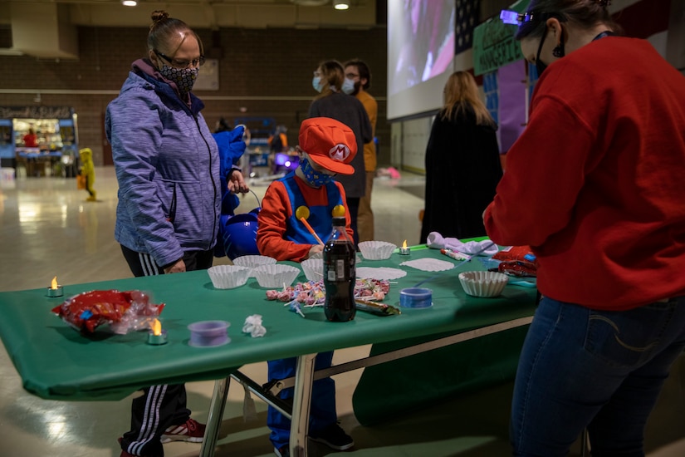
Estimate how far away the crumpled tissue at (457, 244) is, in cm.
232.2
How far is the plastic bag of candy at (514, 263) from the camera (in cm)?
196.3
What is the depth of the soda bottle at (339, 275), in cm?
142.8
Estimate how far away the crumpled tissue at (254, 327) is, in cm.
133.6
